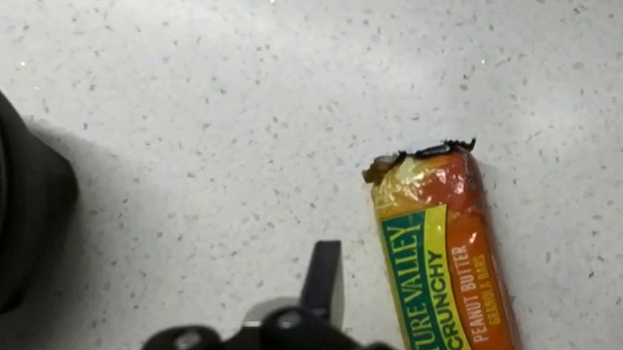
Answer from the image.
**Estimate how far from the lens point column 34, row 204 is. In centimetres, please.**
It's about 20.9 cm away.

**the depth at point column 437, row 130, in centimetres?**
23.2 cm from the camera.

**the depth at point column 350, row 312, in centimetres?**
Close to 22.9 cm.

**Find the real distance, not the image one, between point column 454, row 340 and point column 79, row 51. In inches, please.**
7.8 in

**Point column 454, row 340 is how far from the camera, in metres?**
0.195 m or so.

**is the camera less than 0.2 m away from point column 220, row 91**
no

